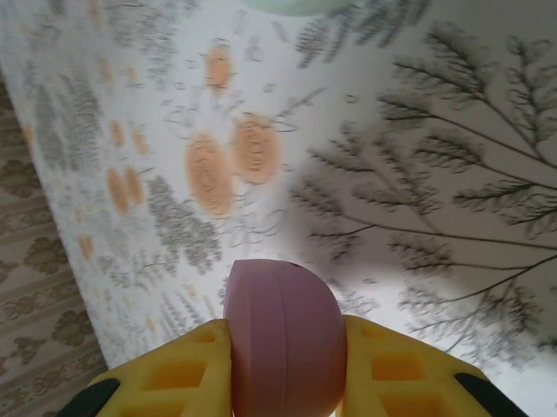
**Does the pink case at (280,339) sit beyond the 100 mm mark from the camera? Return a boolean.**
false

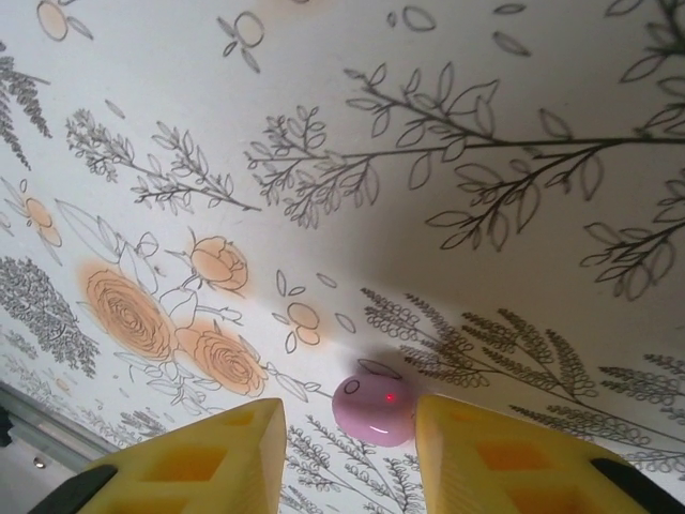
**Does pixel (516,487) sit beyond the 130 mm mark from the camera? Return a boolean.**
false

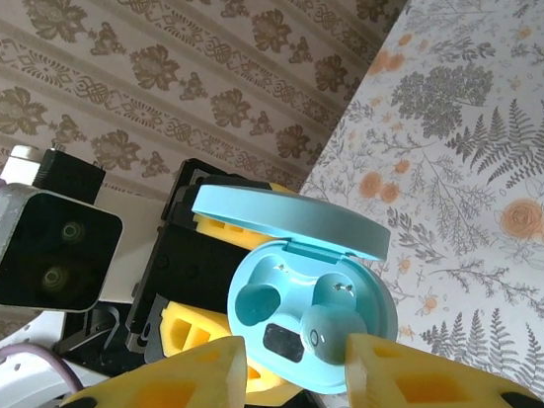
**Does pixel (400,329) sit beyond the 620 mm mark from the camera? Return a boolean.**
false

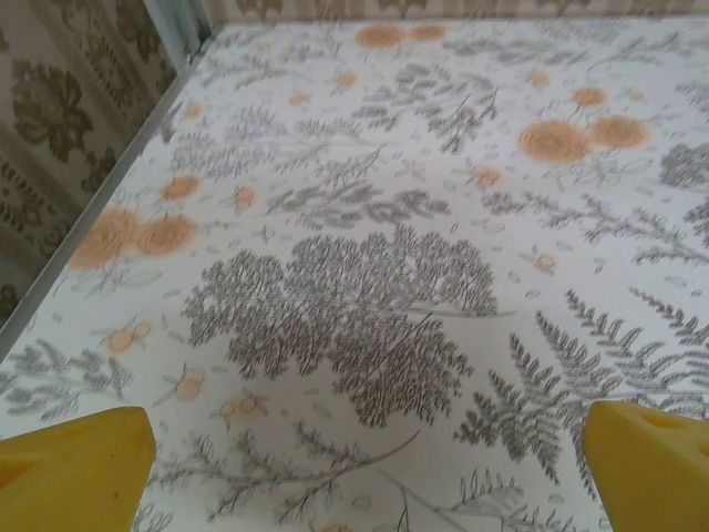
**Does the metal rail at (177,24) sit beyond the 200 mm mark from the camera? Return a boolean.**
true

